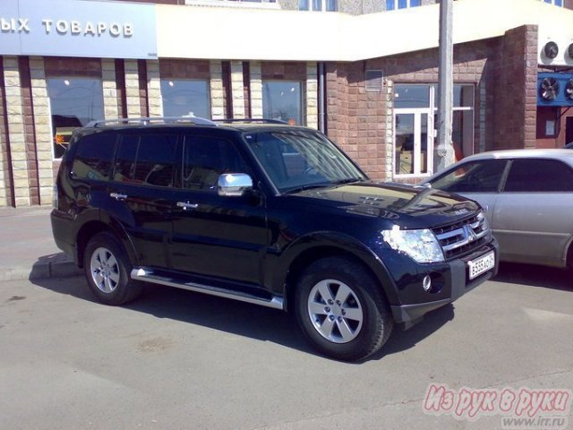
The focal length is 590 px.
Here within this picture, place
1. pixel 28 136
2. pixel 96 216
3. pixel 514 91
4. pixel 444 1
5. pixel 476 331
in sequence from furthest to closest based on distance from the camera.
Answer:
1. pixel 514 91
2. pixel 28 136
3. pixel 444 1
4. pixel 96 216
5. pixel 476 331

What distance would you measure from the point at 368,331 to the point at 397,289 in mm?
402

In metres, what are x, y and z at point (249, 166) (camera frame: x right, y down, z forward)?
(-0.33, -0.43, 5.18)

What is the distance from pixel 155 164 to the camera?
19.4ft

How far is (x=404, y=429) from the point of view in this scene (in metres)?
3.57

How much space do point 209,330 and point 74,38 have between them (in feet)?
33.1

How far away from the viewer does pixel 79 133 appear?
6797 mm

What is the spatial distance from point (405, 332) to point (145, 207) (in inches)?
109

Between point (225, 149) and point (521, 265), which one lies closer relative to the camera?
point (225, 149)

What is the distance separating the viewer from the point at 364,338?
4461 mm

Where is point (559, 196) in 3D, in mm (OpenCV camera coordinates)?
(2983, -201, 6402)

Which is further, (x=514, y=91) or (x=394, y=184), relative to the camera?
(x=514, y=91)

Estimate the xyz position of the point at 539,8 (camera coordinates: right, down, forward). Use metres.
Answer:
(7.37, -6.01, 17.05)

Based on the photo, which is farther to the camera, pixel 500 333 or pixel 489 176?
pixel 489 176

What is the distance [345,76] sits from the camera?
52.4 ft

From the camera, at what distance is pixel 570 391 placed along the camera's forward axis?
3988 mm

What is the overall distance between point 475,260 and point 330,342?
1.37m

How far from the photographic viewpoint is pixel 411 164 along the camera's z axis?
56.0 feet

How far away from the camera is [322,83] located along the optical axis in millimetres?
15477

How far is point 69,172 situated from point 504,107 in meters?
13.7

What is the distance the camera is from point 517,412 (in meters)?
3.78

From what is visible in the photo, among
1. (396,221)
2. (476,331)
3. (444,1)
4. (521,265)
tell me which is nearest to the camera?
(396,221)

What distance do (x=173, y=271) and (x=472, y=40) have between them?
13.7m
